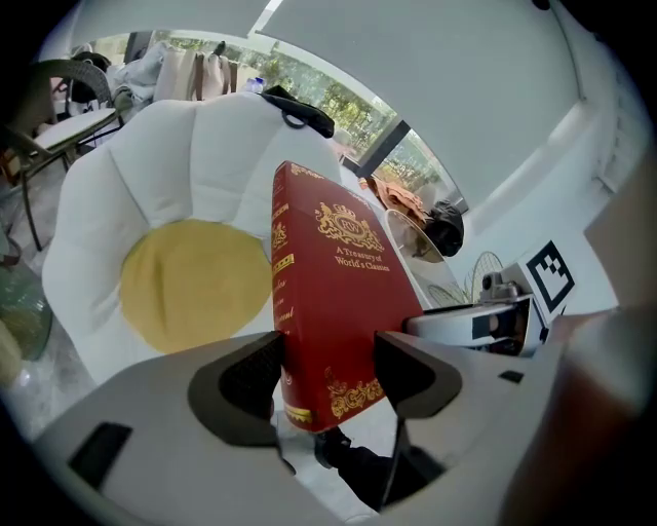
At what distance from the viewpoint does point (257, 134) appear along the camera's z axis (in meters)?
0.311

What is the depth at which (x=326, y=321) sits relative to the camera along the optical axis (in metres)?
0.094

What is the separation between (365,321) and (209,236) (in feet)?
1.502

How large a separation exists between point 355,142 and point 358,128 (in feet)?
0.273

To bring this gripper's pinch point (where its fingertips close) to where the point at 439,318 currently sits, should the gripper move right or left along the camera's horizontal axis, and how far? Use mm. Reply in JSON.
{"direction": "right", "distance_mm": 86}

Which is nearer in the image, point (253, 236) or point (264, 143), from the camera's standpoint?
point (264, 143)

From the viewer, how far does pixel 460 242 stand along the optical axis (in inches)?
35.03

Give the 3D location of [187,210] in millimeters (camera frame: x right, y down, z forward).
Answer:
(-403, -142, 338)

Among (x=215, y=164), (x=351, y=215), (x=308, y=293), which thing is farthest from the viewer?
(x=215, y=164)

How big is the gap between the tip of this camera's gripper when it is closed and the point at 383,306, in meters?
0.041

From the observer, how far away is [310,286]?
9.8 centimetres

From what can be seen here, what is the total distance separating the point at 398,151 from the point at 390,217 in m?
0.701

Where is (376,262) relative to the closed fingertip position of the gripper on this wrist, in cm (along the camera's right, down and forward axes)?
(3.5, -5.1, 2.6)

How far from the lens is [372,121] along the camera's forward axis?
2.325 feet

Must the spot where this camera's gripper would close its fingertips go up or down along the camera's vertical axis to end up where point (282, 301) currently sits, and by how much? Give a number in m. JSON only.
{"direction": "up", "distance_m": 0.027}

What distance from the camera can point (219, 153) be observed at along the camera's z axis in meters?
0.301

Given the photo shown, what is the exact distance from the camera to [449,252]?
97.1 cm

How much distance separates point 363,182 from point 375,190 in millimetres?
111

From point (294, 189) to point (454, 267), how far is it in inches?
57.66

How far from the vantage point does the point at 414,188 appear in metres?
1.144

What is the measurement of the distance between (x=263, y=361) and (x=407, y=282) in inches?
5.64

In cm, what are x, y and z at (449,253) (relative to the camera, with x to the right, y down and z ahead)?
(89.0, -4.8, 97.7)

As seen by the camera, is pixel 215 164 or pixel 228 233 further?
pixel 228 233

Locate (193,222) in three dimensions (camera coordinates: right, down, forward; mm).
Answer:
(-390, -108, 356)

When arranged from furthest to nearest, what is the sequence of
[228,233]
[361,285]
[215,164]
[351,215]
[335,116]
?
[335,116]
[228,233]
[215,164]
[351,215]
[361,285]

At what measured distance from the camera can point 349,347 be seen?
0.304 feet

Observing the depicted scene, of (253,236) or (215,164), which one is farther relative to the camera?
(253,236)
